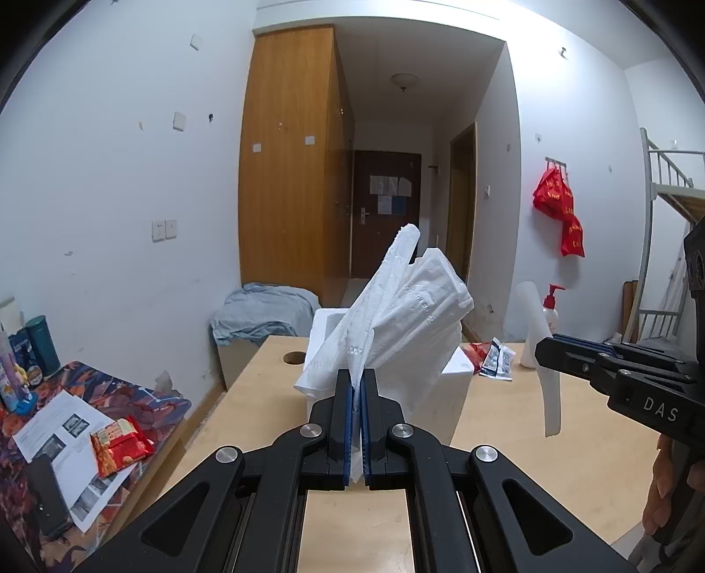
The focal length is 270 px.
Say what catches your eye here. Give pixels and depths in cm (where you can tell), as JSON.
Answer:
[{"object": "snack packet", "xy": [120, 445]}, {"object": "white embossed tissue", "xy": [396, 318], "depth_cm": 13.1}]

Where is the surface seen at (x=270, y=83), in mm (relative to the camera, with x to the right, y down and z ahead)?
(-575, -1537, 1321)

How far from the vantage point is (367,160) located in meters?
3.75

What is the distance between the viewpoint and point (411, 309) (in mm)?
133

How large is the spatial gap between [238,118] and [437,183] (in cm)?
286.8

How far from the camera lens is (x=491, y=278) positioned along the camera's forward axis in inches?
75.79

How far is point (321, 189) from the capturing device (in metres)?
1.58

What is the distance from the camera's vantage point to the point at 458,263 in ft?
9.83

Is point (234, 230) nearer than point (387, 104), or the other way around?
point (234, 230)

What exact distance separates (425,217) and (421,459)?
4.31m

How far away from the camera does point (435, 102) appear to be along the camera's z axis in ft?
8.21

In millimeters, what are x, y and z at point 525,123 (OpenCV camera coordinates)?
(1142, -1224, 1220)

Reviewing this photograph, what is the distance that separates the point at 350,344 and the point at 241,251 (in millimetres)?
1834

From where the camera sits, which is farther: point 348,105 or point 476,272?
point 348,105

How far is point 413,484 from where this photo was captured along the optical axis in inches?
2.36

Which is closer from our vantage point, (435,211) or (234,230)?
(234,230)

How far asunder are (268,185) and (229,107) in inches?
24.29

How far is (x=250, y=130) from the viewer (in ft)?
4.75
